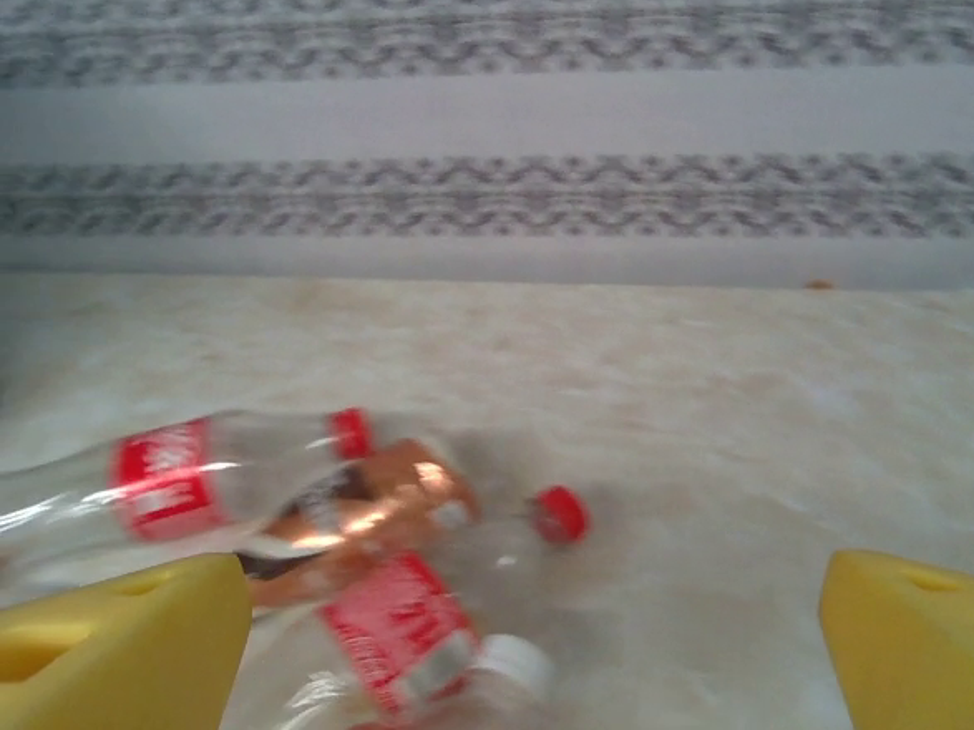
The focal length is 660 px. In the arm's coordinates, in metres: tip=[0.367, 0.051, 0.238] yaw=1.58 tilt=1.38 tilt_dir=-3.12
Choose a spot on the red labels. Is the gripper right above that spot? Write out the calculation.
Red labels: at (166, 478)
Where the gripper would land: below the picture
Error right in the picture ≈ -0.201 m
Error up in the picture ≈ 0.175 m
Picture right, in the arm's axes = (cos(yaw), sin(yaw)) = (cos(1.58), sin(1.58)) = (-0.009, 1.000)
Picture up, in the arm's axes = (-sin(yaw), cos(yaw)) = (-1.000, -0.009)
Move = error right × picture right + error up × picture up = -0.201 × (-0.009, 1.000) + 0.175 × (-1.000, -0.009) = (-0.173, -0.203) m
Goal = tip + move = (0.367, 0.051) + (-0.173, -0.203) = (0.194, -0.152) m
Distance to move = √((-0.173)² + (-0.203)²) = 0.267 m
Lined up (within 0.02 m)? 0.267 ≥ 0.02, so no
